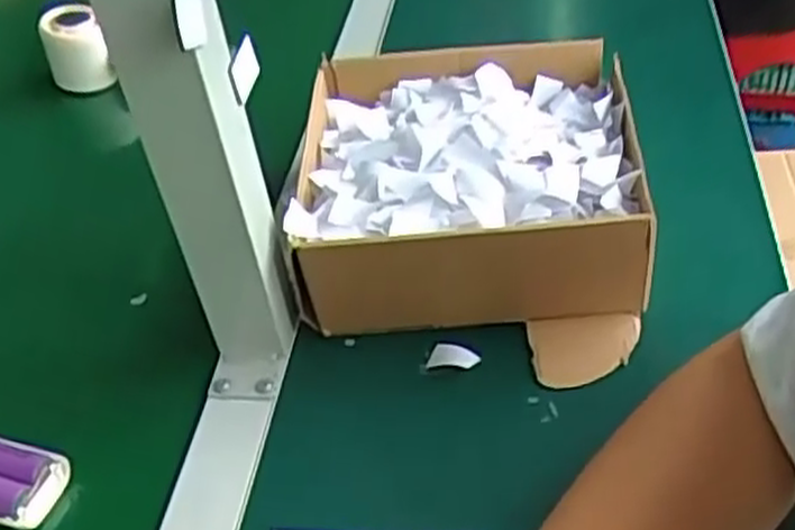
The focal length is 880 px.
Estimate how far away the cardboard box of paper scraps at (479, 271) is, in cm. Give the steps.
Edges: (289, 238), (656, 236)
Real size ≈ 24.0 cm
Size in pixels = sqrt((656 - 289)^2 + (238 - 236)^2) = 367 px
Depth = focal length * real size / size in pixels = 880 * 24.0 / 367 = 57.5 cm
